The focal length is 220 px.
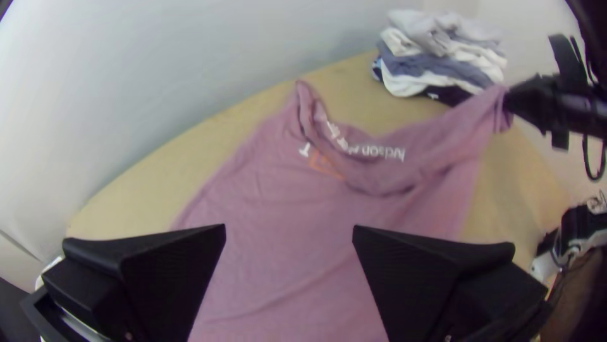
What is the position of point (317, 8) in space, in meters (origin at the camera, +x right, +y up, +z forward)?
(0.074, 0.428, 0.438)

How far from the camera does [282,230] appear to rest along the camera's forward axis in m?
0.298

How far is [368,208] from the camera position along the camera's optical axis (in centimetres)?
29.4

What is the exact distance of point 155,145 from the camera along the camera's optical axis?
18.22 inches

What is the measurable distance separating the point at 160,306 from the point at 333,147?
341 millimetres

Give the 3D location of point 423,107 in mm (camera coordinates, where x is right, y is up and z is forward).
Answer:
(293, 145, 389)

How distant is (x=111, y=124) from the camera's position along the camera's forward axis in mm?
364

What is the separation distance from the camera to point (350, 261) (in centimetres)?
25.9

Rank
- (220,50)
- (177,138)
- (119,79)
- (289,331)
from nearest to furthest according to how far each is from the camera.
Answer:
(289,331) → (119,79) → (220,50) → (177,138)

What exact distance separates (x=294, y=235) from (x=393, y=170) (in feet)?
0.584

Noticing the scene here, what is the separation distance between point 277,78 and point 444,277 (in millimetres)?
568

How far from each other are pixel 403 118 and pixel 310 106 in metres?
0.188

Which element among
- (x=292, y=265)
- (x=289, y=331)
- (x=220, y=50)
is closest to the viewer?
(x=289, y=331)

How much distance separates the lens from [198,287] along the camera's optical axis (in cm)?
7.5

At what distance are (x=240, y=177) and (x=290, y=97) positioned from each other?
211 millimetres

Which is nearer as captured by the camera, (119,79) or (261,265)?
(261,265)

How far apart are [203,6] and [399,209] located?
0.511 meters

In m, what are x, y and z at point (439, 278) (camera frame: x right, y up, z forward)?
(0.043, -0.030, 0.046)

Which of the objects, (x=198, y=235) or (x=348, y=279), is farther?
(x=348, y=279)

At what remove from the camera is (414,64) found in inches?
13.80

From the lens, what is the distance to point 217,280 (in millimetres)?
268

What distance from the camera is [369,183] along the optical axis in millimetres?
315

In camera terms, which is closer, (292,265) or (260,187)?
(292,265)
